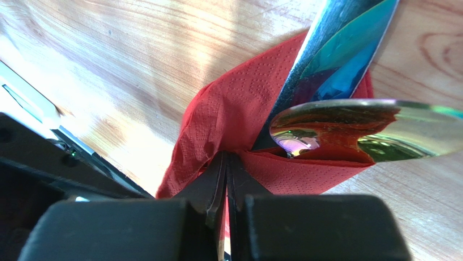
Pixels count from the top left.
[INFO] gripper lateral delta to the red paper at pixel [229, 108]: 0.1 cm right.
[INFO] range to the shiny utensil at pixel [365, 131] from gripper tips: 8.6 cm.
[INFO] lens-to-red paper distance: 10.8 cm.
